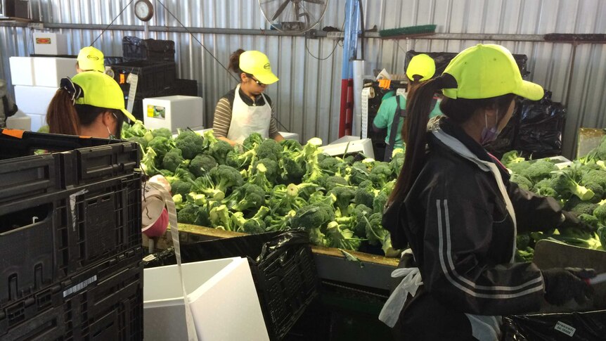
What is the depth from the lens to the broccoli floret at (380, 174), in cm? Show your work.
Edge pixels: (380, 161), (380, 188)
Real size across the view: about 15.2 cm
Size in the image = 188 - 161 = 27 px
Focal length: about 450 px
Depth = focal length * real size / size in the image = 450 * 15.2 / 27 = 253.3 cm
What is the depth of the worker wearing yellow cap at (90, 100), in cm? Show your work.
Edge pixels: (45, 119), (136, 119)
Real size across the view: about 39.7 cm
Size in the image = 136 - 45 = 91 px
Depth = focal length * real size / size in the image = 450 * 39.7 / 91 = 196.3 cm
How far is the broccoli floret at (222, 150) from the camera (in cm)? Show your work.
Edge pixels: (227, 142), (217, 162)
Real size across the view: about 14.5 cm
Size in the image = sqrt((227 - 217)^2 + (162 - 142)^2) = 22 px
Depth = focal length * real size / size in the image = 450 * 14.5 / 22 = 296.6 cm
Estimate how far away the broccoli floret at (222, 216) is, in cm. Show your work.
Edge pixels: (223, 204), (223, 229)
Real size across the view: about 12.7 cm
Size in the image = 229 - 204 = 25 px
Depth = focal length * real size / size in the image = 450 * 12.7 / 25 = 228.6 cm
